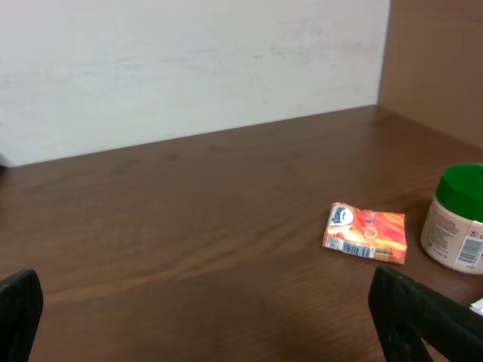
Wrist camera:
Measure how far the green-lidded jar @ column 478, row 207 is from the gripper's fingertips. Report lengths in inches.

11.4 inches, roughly.

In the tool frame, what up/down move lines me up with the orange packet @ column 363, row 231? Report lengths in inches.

It's 4.6 inches down in the gripper's frame.

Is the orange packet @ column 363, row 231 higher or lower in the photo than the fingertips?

The orange packet @ column 363, row 231 is higher in the photo.

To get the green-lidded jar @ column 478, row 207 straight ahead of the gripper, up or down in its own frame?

Move down.

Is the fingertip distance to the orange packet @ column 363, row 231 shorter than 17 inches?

yes

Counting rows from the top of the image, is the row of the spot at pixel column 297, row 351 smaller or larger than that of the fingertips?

The row number is larger for the spot at pixel column 297, row 351.

